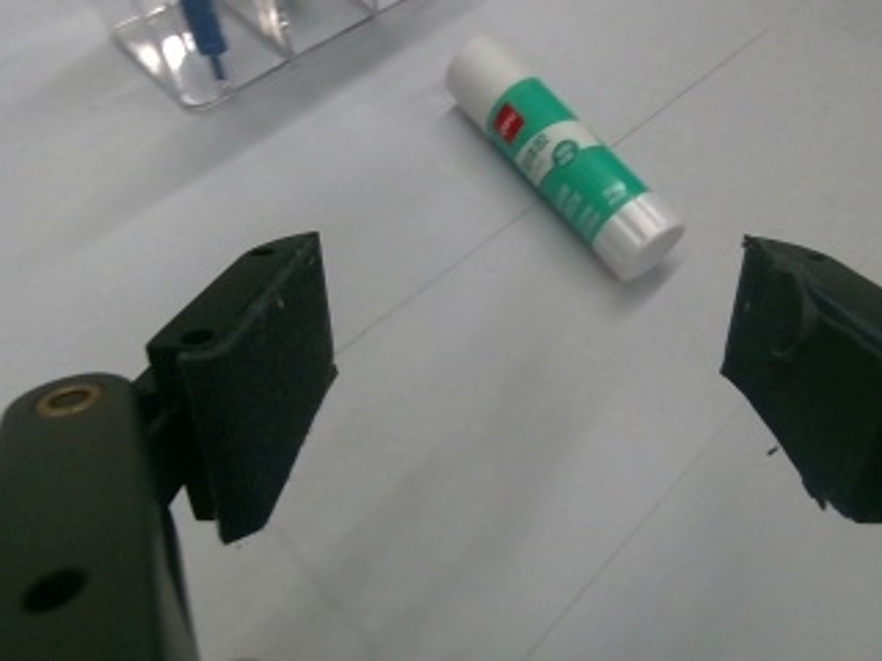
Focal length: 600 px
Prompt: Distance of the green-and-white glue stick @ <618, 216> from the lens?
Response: 6.9in

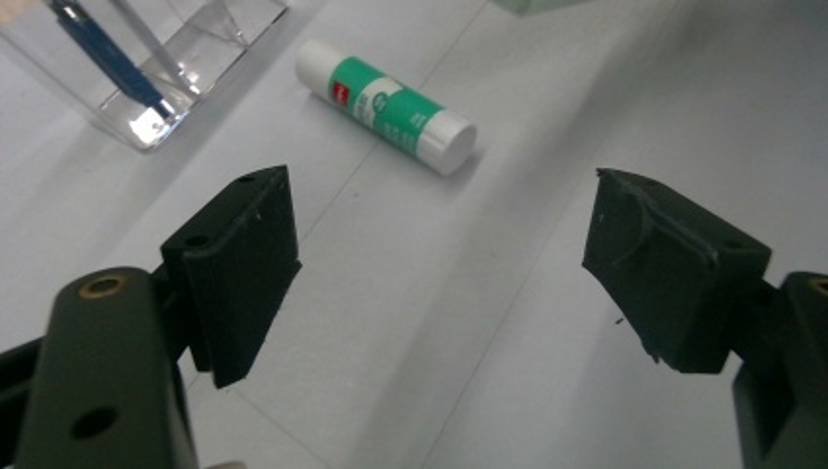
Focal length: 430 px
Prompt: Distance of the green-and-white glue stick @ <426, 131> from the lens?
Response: 7.0in

